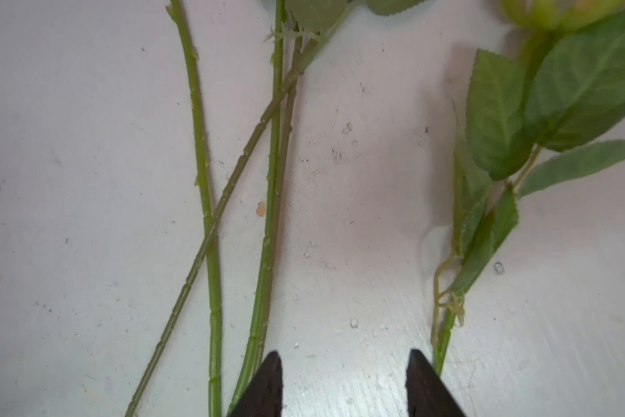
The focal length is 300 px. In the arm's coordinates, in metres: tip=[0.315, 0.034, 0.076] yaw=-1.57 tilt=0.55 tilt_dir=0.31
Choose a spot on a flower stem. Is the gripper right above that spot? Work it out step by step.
Flower stem: at (315, 46)
Spot straight below the gripper: (358, 303)
Gap right in the image ≈ -0.021 m
Gap up in the image ≈ 0.130 m
Image right, in the arm's axes = (cos(yaw), sin(yaw)) = (cos(-1.57), sin(-1.57)) = (0.001, -1.000)
Image up, in the arm's axes = (-sin(yaw), cos(yaw)) = (1.000, 0.001)
Move = gap right × image right + gap up × image up = -0.021 × (0.001, -1.000) + 0.130 × (1.000, 0.001) = (0.130, 0.021) m
Goal = tip + move = (0.315, 0.034) + (0.130, 0.021) = (0.445, 0.055) m
Distance to move = √(0.130² + 0.021²) = 0.132 m
Lined up (within 0.02 m)? 0.132 ≥ 0.02, so no
